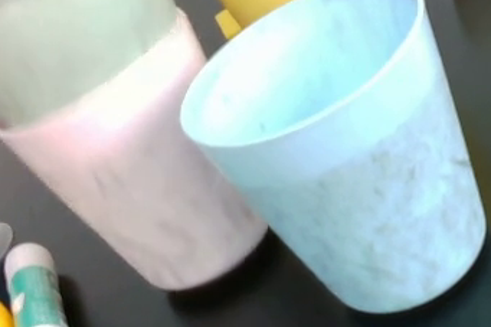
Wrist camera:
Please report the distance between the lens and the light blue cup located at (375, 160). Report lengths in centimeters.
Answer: 22 centimeters
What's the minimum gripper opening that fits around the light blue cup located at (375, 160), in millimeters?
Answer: 63 millimeters
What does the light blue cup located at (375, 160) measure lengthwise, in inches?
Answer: 4 inches
